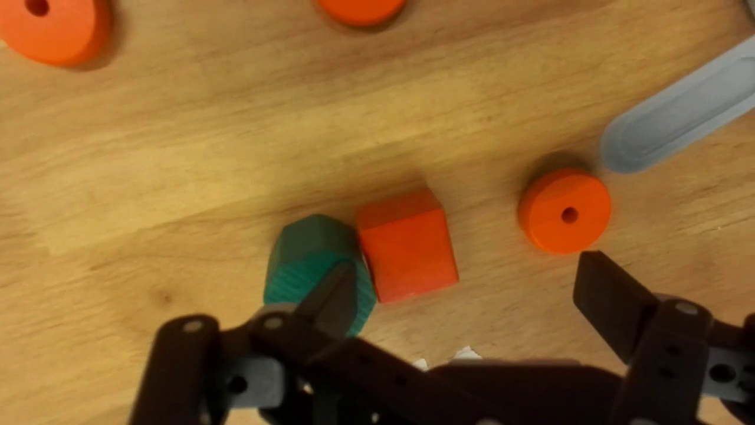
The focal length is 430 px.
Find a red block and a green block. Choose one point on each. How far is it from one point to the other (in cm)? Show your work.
Red block: pixel (413, 253), depth ~ 15.7 cm
Green block: pixel (315, 242), depth ~ 15.4 cm
Difference across the image ~ 3.5 cm
Depth difference = 15.7 - 15.4 = 0.3 cm
Straight-line distance = sqrt(difference across the image**2 + depth difference**2) = sqrt(3.5**2 + 0.3**2) = 3.5 cm
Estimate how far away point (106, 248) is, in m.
0.177
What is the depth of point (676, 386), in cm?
8.0
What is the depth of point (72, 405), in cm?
20.0
